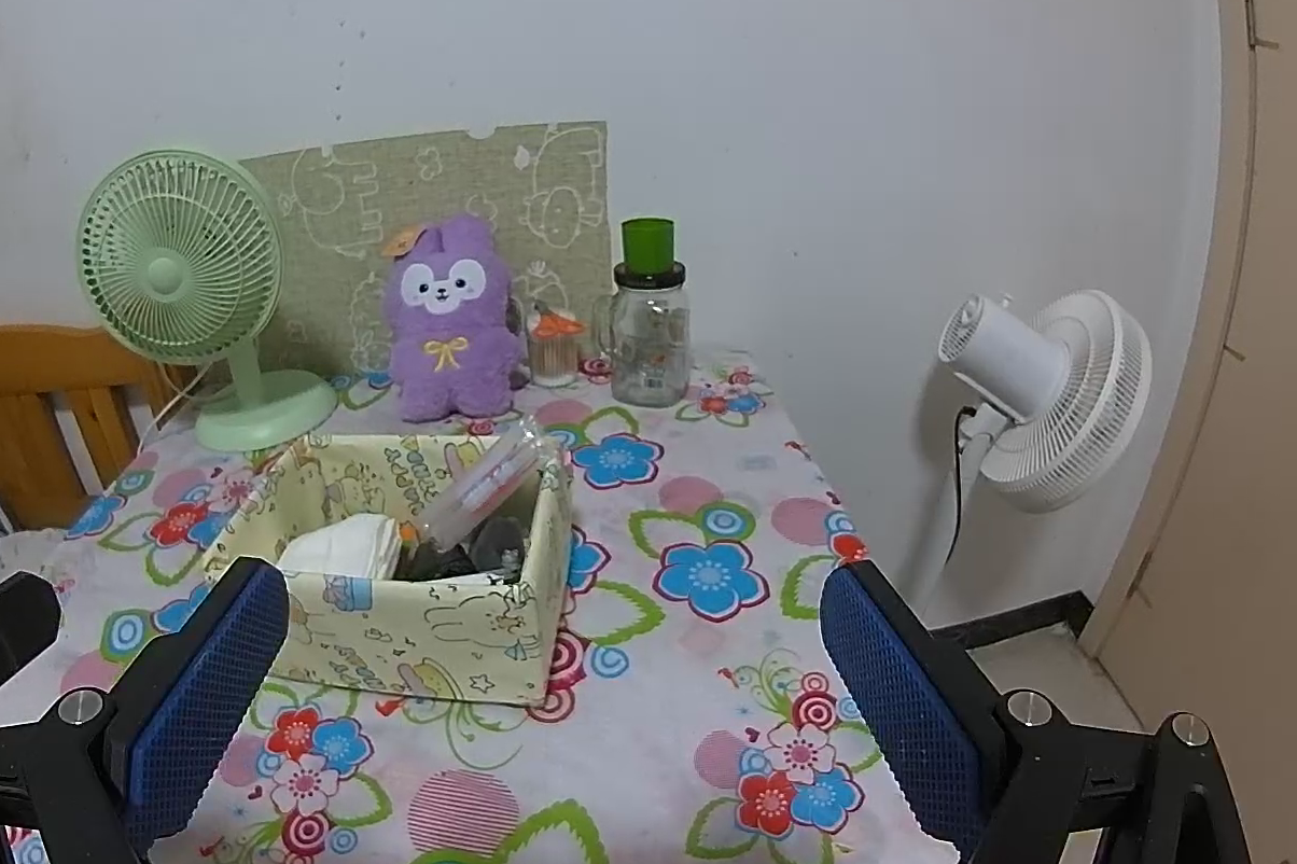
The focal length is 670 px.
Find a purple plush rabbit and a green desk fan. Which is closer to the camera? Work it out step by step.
Purple plush rabbit: pixel (447, 294), depth ≈ 67.5 cm
Green desk fan: pixel (178, 231), depth ≈ 51.2 cm
Depths: 51.2 < 67.5
Closer: green desk fan
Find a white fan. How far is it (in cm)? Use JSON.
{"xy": [1063, 381], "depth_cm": 60.3}
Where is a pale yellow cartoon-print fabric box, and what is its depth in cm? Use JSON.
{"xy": [441, 639], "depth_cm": 32.6}
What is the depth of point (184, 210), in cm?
50.8
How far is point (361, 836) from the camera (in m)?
0.270
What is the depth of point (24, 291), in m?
0.746
